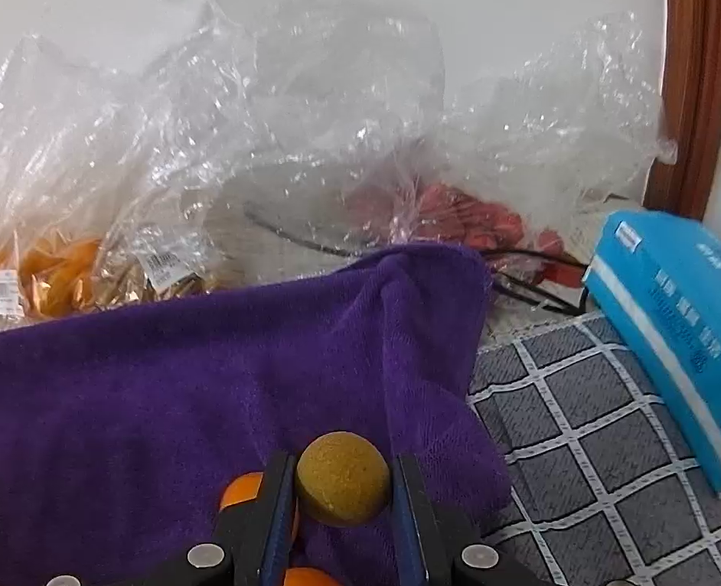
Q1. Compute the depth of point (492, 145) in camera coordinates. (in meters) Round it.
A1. The camera is 0.34 m from point (492, 145).

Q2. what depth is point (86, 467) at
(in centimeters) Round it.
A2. Maybe 20 cm.

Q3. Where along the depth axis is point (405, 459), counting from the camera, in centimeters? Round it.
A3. Estimated at 11 cm.

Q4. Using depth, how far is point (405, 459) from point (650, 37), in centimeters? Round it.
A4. About 49 cm, straight-line.

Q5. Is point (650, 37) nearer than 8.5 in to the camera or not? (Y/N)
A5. N

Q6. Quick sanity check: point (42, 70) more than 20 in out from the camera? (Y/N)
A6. N

